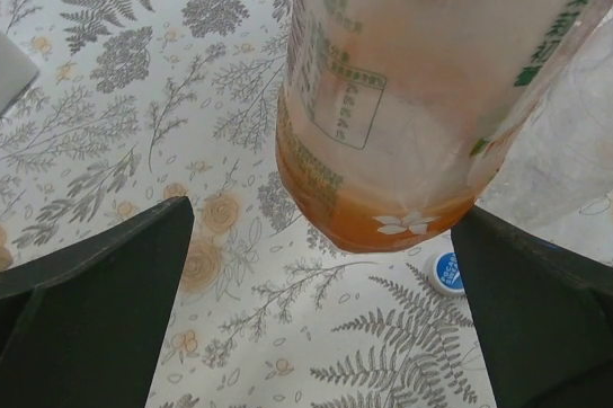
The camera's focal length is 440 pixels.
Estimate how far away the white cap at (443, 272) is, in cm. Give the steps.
Actual size ~ 2.8 cm
Edges: (439, 253), (448, 295)
Size in the image = sqrt((448 - 439)**2 + (295 - 253)**2) = 43 px
Distance from the camera = focal length * actual size / size in the image = 440 * 2.8 / 43 = 28.7 cm
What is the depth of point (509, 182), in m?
0.280
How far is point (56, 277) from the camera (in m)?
0.078
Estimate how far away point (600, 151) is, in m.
0.199
